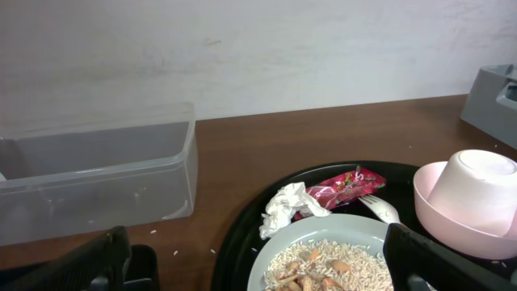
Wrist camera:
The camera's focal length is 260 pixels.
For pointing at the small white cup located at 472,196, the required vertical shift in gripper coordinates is down.
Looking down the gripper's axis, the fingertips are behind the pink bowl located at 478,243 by 10.6 cm.
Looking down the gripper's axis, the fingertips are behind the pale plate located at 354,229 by 14.5 cm.
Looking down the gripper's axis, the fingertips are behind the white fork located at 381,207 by 17.6 cm.
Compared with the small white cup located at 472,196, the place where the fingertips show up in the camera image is lower.
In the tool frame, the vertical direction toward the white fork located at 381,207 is down.
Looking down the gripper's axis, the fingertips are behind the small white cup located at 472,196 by 13.2 cm.
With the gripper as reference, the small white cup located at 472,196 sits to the right.
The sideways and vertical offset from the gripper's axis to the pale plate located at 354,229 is 10.4 cm to the right and 13.5 cm down.
